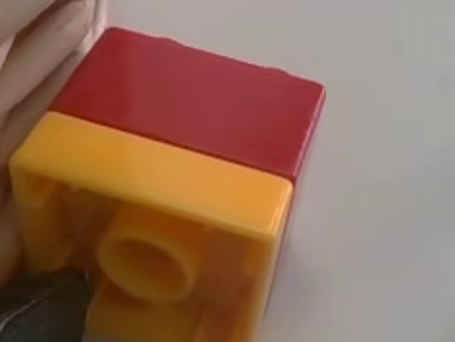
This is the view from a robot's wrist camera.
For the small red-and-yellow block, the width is 1.3 inches.
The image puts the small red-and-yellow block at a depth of 3.6 inches.
